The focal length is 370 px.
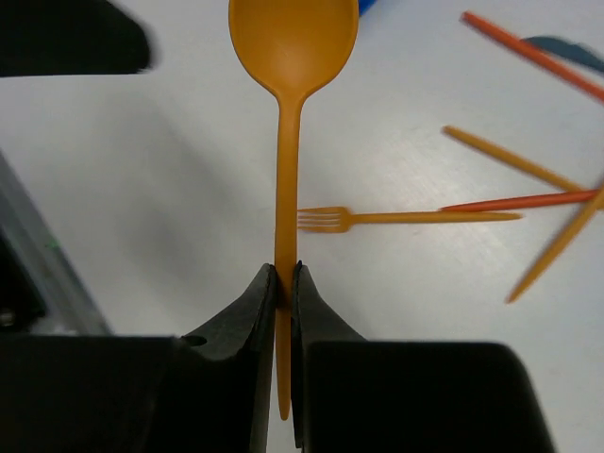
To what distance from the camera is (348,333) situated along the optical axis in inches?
3.24

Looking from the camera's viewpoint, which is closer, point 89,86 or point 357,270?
point 357,270

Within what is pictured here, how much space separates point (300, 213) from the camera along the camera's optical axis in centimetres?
33.2

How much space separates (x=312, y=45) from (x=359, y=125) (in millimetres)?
209

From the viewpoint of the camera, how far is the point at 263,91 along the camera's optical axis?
349 mm

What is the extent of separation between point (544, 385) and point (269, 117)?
0.316 m

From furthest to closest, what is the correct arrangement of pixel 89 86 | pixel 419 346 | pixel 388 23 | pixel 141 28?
pixel 89 86 > pixel 388 23 > pixel 141 28 > pixel 419 346

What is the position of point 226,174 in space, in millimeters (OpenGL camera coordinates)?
(-73, 56, -355)

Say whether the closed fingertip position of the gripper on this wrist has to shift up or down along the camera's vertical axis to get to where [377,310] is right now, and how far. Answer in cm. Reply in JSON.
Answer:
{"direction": "down", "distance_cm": 5.0}

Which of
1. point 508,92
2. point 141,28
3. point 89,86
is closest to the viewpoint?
point 141,28

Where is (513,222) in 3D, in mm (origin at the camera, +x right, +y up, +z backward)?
(165, 8, -286)

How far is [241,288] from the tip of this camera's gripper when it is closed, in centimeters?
20.4

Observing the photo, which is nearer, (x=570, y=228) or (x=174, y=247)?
(x=570, y=228)

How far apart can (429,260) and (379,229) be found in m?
0.048

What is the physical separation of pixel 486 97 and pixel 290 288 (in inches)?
10.17

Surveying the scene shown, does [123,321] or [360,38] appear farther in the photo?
[123,321]

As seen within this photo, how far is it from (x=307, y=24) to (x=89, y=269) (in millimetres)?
373

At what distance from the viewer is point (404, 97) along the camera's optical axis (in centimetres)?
31.4

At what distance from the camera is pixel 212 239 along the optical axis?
0.355 m

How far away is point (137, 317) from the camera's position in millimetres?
373

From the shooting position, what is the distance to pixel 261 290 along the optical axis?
4.36 inches

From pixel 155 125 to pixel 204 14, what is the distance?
0.402ft

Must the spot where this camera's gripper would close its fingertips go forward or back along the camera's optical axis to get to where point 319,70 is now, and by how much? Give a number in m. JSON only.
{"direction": "back", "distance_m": 0.024}

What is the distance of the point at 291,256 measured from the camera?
0.136 m

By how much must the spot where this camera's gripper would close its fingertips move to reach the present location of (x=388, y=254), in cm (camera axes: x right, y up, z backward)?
(7.9, -0.2, -16.1)

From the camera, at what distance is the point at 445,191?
0.301m

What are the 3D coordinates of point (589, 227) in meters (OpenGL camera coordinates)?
(0.214, 0.003, -0.272)
